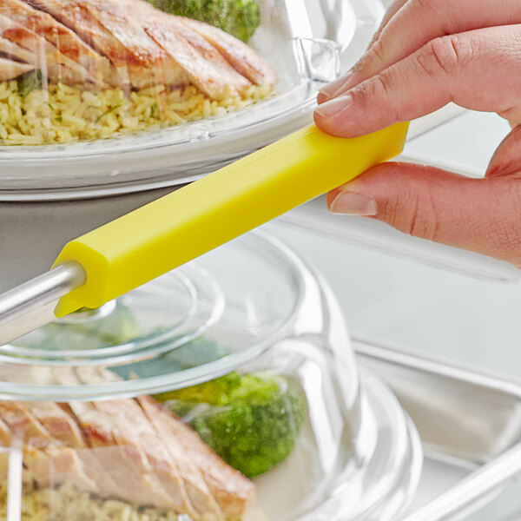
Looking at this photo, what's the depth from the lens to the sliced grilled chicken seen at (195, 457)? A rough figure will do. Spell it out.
forty-eight centimetres

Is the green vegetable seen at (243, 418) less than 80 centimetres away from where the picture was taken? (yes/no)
yes

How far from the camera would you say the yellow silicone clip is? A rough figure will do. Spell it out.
thirty-seven centimetres

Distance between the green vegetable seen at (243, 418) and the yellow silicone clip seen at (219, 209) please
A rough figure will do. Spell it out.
fifteen centimetres

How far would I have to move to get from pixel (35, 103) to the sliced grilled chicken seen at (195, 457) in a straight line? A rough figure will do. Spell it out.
sixteen centimetres

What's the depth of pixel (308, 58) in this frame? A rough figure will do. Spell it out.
forty-three centimetres

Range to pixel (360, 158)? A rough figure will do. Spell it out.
forty-one centimetres

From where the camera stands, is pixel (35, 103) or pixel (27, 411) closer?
pixel (35, 103)

